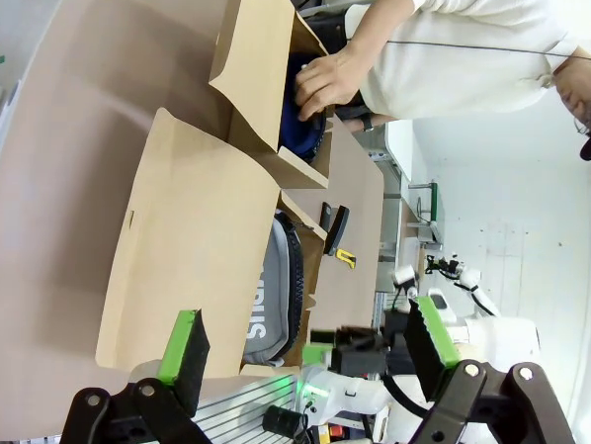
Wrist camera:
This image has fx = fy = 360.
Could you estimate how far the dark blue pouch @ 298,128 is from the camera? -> About 23 in
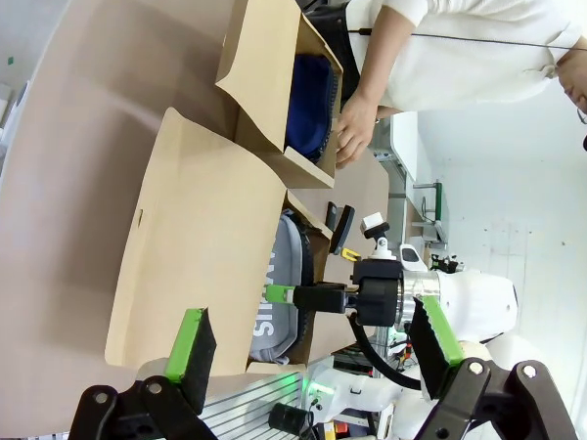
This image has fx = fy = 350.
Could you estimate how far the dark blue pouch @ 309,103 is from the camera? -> About 24 in
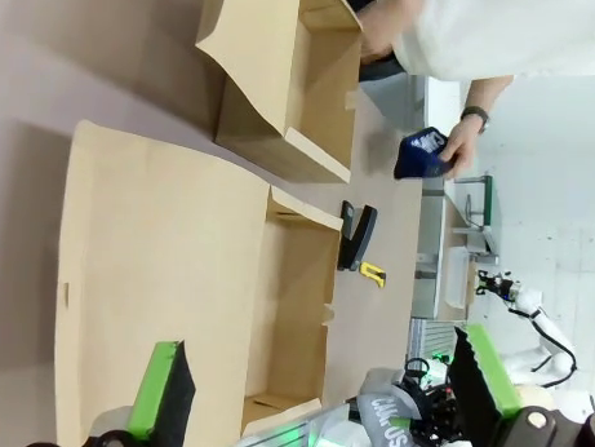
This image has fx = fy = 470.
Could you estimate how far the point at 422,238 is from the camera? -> About 86 in
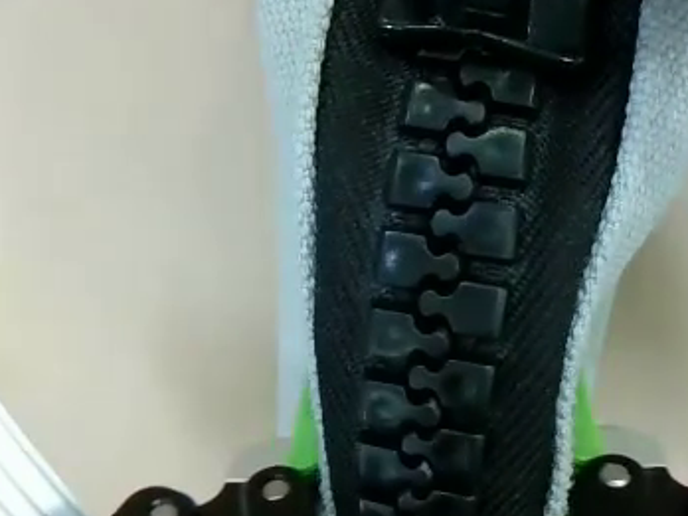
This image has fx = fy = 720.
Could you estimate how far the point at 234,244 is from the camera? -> About 7 in
